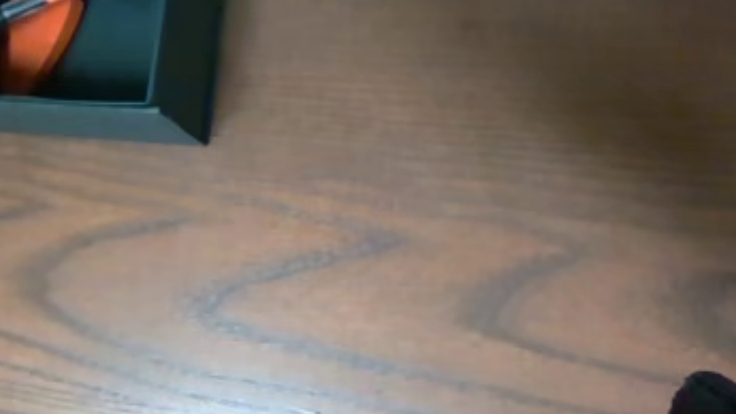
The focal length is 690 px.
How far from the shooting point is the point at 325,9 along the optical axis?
0.371 m

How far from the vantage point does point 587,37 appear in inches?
14.32

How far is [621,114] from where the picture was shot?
1.172 feet

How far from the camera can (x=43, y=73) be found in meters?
0.362

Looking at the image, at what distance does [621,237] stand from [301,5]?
0.653 ft

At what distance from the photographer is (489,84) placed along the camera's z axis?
1.186 feet

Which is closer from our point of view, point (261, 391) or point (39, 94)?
point (261, 391)

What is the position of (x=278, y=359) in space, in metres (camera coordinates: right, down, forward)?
(-0.045, 0.076, 0.345)

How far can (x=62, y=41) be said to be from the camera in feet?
1.190

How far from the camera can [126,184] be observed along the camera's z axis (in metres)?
0.360

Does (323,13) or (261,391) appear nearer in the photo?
(261,391)

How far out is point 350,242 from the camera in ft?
1.156

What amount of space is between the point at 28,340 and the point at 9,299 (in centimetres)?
2.5

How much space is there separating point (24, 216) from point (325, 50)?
18.9 cm

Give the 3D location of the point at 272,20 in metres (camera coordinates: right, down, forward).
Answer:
(-0.053, -0.102, 0.371)

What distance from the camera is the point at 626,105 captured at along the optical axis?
35.8 cm

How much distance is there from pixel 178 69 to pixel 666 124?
23.5cm

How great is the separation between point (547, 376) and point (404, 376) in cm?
6.5

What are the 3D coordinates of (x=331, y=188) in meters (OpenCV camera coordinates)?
(-0.020, -0.009, 0.356)

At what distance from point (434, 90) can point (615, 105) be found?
87 mm
